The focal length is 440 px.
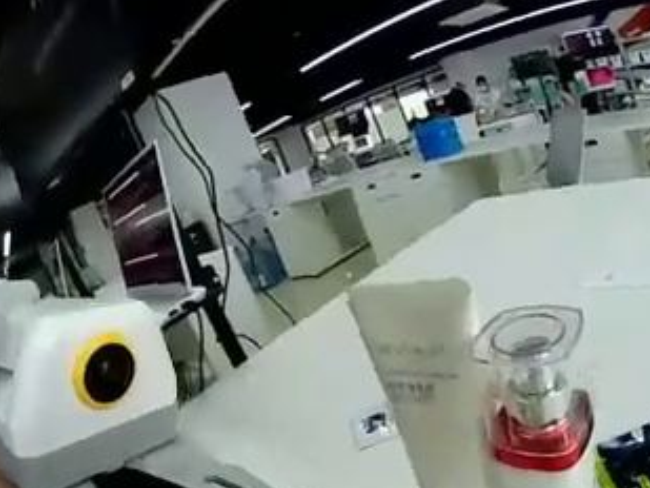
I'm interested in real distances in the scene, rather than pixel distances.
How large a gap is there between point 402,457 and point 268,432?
0.17 metres

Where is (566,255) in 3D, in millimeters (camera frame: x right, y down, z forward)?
(363, 3, 600)

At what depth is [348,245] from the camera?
13.127 feet

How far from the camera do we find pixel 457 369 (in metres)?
0.16

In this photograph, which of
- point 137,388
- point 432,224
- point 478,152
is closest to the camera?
point 137,388

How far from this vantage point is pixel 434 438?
17.0 centimetres

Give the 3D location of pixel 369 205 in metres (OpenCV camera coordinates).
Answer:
(0.311, -0.281, 3.141)

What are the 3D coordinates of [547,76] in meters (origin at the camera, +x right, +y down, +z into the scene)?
(2.502, -2.040, 4.400)

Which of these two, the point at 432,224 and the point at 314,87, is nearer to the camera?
the point at 432,224

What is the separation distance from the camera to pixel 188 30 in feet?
11.91

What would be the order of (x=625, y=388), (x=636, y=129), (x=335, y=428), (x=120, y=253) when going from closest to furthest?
(x=625, y=388)
(x=335, y=428)
(x=120, y=253)
(x=636, y=129)

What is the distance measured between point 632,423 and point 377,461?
0.699 feet

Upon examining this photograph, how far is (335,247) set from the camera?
3.95 meters

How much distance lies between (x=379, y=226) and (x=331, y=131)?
8.934 feet

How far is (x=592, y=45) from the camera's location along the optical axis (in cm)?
383.1

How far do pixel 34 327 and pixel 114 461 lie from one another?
0.199 ft

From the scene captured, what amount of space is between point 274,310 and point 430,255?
2.70m

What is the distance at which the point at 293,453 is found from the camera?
39.1 centimetres

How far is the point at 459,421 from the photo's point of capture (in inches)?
6.33

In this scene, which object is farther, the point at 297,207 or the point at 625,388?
the point at 297,207

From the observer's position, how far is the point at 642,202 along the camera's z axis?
69.7 cm

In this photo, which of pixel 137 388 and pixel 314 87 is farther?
pixel 314 87

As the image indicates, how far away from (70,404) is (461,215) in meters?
1.06
